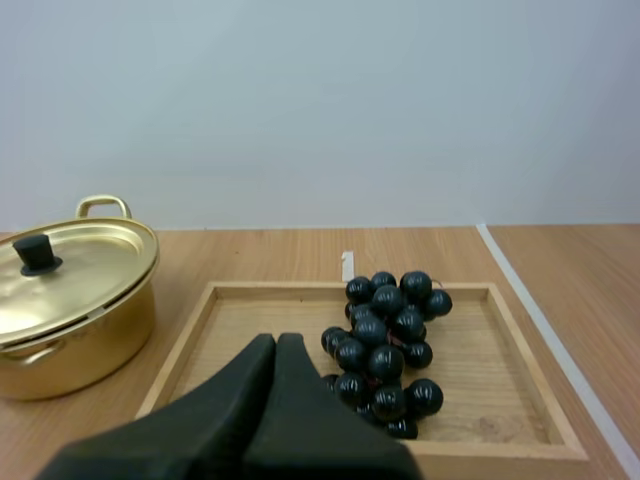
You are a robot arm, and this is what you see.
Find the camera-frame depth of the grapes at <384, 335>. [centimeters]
25.2
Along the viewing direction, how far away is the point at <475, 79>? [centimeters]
39.9
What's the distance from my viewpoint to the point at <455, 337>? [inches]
12.2
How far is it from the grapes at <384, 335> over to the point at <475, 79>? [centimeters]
29.8
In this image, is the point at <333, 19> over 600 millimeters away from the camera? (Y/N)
N
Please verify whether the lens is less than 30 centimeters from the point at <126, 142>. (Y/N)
N
